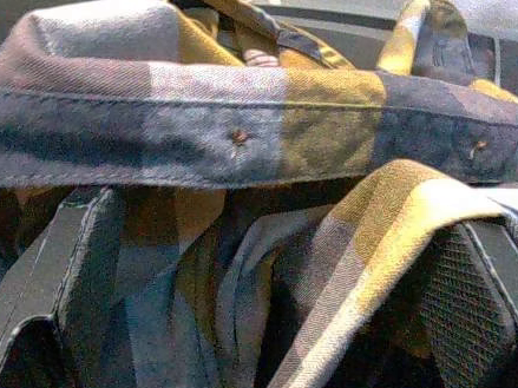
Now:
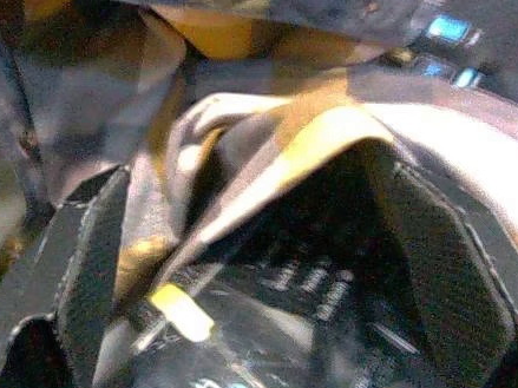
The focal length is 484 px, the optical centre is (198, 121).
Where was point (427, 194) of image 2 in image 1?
on the gripper
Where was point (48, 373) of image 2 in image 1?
on the gripper
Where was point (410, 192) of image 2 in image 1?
on the gripper
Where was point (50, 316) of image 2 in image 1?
on the gripper
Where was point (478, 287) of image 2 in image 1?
on the gripper
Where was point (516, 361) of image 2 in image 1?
on the gripper
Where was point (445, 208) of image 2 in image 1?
on the gripper
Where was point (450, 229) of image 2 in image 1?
on the gripper
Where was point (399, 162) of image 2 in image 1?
on the gripper
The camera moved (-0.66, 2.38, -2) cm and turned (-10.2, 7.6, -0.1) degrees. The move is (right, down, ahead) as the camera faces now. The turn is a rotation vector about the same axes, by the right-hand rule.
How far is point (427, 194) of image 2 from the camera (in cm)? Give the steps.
Match in image 1: it moves with the camera, so can't triangulate
Depth by eye ≈ 9.0 cm
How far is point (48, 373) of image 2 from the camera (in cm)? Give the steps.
Match in image 1: it moves with the camera, so can't triangulate
Depth by eye ≈ 7.0 cm
